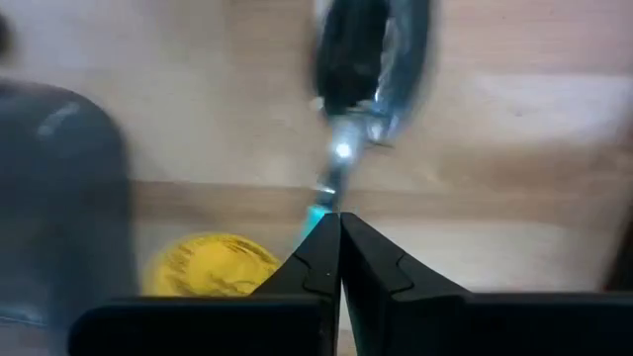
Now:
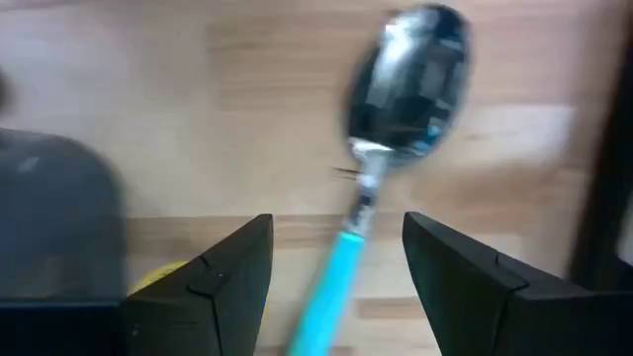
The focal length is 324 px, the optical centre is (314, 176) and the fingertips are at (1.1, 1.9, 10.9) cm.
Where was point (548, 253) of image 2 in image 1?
[589, 248]
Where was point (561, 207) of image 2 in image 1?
[616, 196]
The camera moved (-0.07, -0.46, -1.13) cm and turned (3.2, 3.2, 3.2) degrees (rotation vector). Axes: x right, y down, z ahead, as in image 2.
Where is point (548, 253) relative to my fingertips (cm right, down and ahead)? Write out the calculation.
In image 1: (589, 248)
Lens distortion: small
Corrected for the turn = (589, 248) rotated by (-3.2, -3.2, -3.2) degrees = (566, 249)
Shift in x = 566 - 548 = 18 px
Pixels from centre = 566 - 314 = 252 px
Depth = (focal length × move right - pixels from centre × move ahead) / shift = (324 × (-0.07) - 252 × (-1.13)) / 18 = (-22.68 - (-284.76)) / 18 = 262.08 / 18 = 14.6 cm
Right of the camera ≈ 10.7 cm
Down from the camera ≈ 3.5 cm
Offset = (right, down, depth) - fingertips = (10.7, 3.5, 14.6) - (1.1, 1.9, 10.9) = (9.6, 1.6, 3.7) cm
If I closed now, would that point be between the fingertips? no
